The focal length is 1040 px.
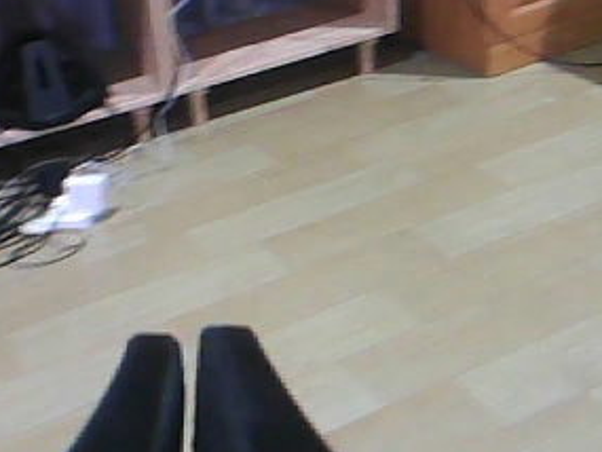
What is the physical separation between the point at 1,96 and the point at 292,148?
627mm

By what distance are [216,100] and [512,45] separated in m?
0.69

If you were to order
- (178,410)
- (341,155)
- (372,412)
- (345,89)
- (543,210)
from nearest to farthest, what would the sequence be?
(178,410), (372,412), (543,210), (341,155), (345,89)

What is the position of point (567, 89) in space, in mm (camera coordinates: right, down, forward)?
(581, -302, 2374)

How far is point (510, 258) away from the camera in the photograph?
6.001ft

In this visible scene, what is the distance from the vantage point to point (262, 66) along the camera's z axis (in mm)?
2355

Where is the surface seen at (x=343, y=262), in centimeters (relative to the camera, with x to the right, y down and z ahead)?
(7.2, 6.4, 184.8)

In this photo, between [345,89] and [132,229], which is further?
[345,89]

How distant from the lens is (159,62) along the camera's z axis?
2.24m

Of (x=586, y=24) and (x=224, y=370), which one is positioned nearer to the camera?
(x=224, y=370)

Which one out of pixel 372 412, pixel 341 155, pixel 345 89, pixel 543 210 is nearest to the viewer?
pixel 372 412

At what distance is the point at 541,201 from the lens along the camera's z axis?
198.2 centimetres

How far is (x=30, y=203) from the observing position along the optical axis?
2.07 m

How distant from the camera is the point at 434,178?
208.2cm

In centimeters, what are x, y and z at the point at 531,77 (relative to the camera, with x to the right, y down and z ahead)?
(52.0, -34.1, 244.4)

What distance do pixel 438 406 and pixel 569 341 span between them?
24.5 cm

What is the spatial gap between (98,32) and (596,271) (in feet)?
4.24

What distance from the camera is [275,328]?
1.69 meters

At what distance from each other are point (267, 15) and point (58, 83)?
26.98 inches

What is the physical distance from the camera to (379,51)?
2658mm

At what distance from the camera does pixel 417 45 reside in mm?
2661

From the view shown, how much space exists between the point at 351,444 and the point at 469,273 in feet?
1.48
